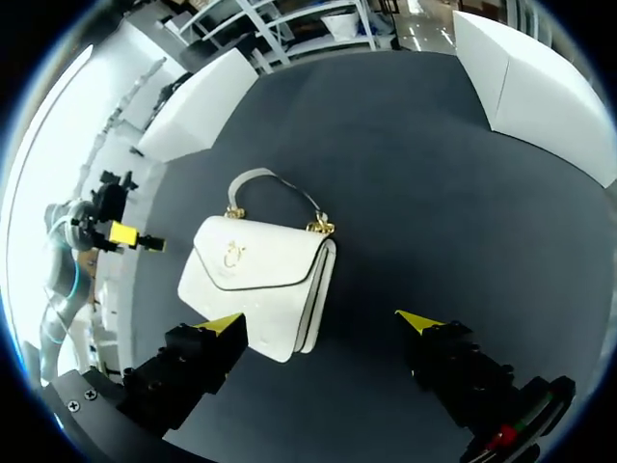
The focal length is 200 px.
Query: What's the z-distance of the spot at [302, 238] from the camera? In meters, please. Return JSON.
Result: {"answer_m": 0.198}
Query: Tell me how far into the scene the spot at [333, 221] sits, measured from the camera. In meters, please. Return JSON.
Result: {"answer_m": 0.249}
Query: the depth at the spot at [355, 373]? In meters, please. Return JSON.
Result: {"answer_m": 0.189}
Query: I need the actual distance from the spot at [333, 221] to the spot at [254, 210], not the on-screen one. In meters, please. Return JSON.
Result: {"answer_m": 0.131}
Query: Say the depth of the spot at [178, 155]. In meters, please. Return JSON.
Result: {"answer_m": 0.502}
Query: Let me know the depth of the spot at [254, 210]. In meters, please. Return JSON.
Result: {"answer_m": 0.303}
